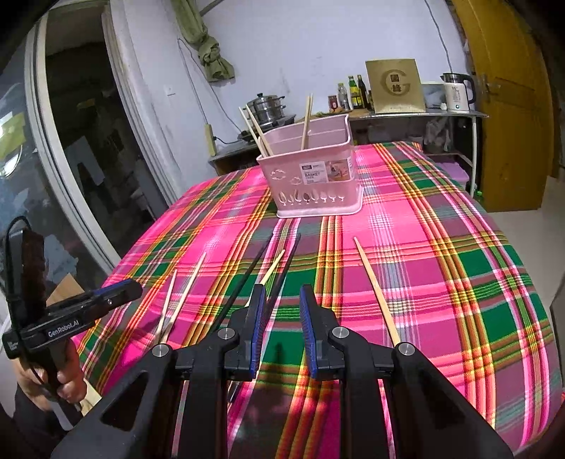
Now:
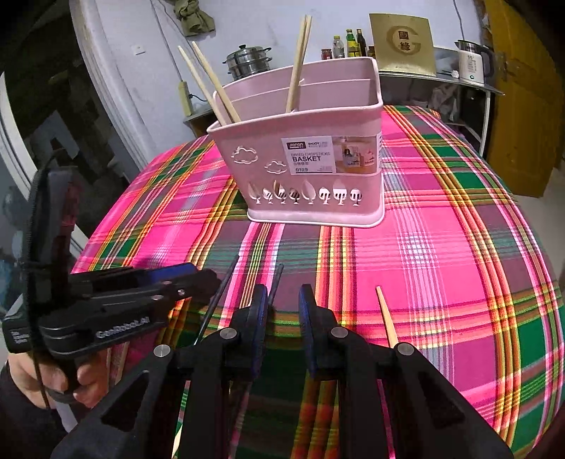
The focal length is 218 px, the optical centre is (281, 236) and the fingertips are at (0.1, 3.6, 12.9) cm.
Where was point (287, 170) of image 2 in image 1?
[302, 182]
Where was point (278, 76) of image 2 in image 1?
[295, 129]
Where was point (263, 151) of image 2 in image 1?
[289, 171]
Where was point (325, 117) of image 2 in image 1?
[321, 151]
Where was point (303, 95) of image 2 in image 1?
[310, 140]
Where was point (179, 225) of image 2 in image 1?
[227, 225]
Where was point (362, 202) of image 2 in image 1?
[345, 198]
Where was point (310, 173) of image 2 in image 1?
[314, 183]
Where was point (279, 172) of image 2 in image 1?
[298, 183]
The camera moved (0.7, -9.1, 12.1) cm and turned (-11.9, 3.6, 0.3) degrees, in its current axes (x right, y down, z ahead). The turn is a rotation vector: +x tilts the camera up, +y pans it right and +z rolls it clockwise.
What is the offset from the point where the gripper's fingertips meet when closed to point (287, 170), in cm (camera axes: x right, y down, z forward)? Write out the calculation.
Match in image 1: (302, 182)
Lens distortion: small
With the camera's turn undone = (302, 182) rotated by (11.9, -3.6, -0.3) degrees = (289, 131)
Disparity in y = 131 − 170 = -39 px
Pixels from centre = 131 − 236 = -105 px
Depth = (focal length × move down − pixels from centre × move ahead) ÷ disparity = (218 × (-9.1) − (-105) × 12.1) ÷ (-39) = (-1983.8 − (-1270.5)) ÷ (-39) = -713.3 ÷ (-39) = 18.3 cm
Right of the camera ≈ 0.6 cm
Down from the camera ≈ -5.7 cm
From the fingertips = (right, down, depth) − fingertips = (0.6, -5.7, 18.3) − (0.1, 3.6, 12.9) = (0.5, -9.3, 5.4) cm
Between the fingers? no
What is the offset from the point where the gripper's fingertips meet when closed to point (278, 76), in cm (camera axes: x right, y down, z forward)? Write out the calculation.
Match in image 1: (295, 129)
Lens distortion: too large to triangulate
Estimated depth ≈ 18.4 cm
Right of the camera ≈ -0.3 cm
Down from the camera ≈ -16.9 cm
From the fingertips = (right, down, depth) − fingertips = (-0.3, -16.9, 18.4) − (0.1, 3.6, 12.9) = (-0.4, -20.5, 5.5) cm
Between the fingers? no
